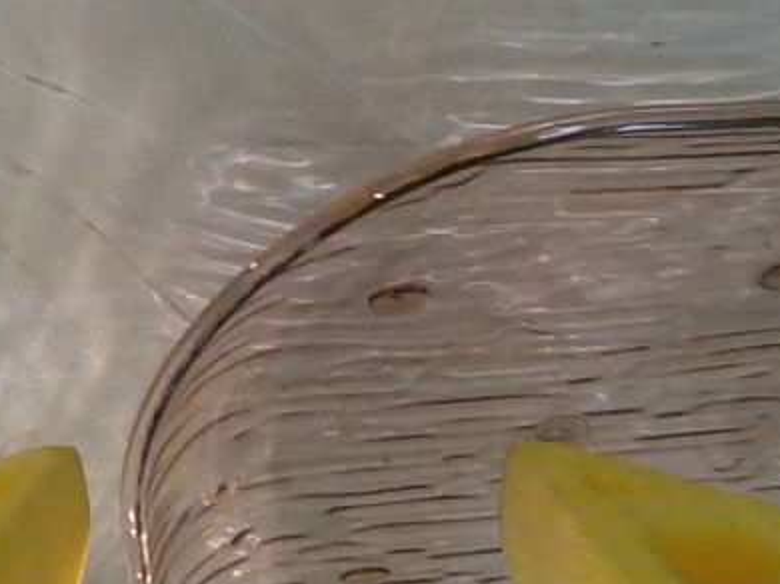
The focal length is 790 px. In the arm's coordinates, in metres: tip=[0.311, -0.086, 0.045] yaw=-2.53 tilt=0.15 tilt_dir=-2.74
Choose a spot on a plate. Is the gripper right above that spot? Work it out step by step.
Plate: pixel (559, 347)
Going straight down, the gripper lands at: (264, 339)
Error right in the picture ≈ 0.047 m
Error up in the picture ≈ -0.007 m
Picture right, in the arm's axes = (cos(yaw), sin(yaw)) = (cos(-2.53), sin(-2.53)) = (-0.819, -0.574)
Picture up, in the arm's axes = (-sin(yaw), cos(yaw)) = (0.574, -0.819)
Move = error right · picture right + error up · picture up = 0.047 · (-0.819, -0.574) + (-0.007) · (0.574, -0.819) = (-0.043, -0.021) m
New position = tip + move = (0.311, -0.086) + (-0.043, -0.021) = (0.268, -0.107) m
Distance to move = √((-0.043)² + (-0.021)²) = 0.048 m
Lined up (within 0.02 m)? 0.048 ≥ 0.02, so no
